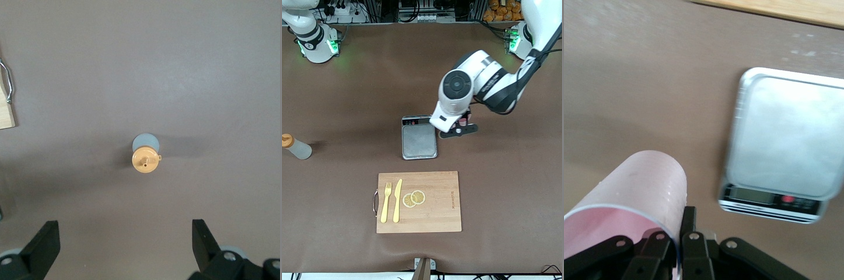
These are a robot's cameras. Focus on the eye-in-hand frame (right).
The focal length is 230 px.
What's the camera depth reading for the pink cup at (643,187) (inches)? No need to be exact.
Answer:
5
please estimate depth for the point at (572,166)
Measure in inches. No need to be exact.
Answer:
14
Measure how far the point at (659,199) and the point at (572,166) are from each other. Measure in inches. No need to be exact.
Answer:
11
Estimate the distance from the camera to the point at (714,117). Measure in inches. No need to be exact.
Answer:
12
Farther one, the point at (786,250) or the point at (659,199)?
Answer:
point at (786,250)
